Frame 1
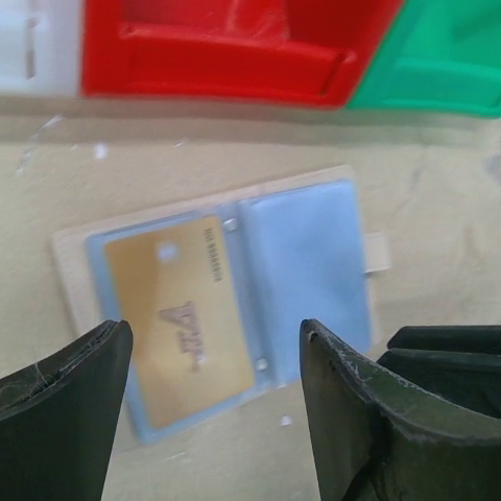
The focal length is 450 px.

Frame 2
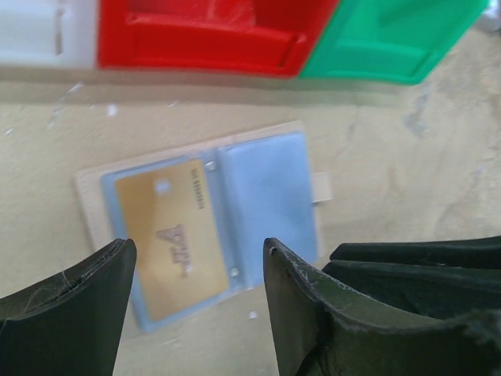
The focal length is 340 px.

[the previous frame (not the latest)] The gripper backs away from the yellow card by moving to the right.
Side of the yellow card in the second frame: left.
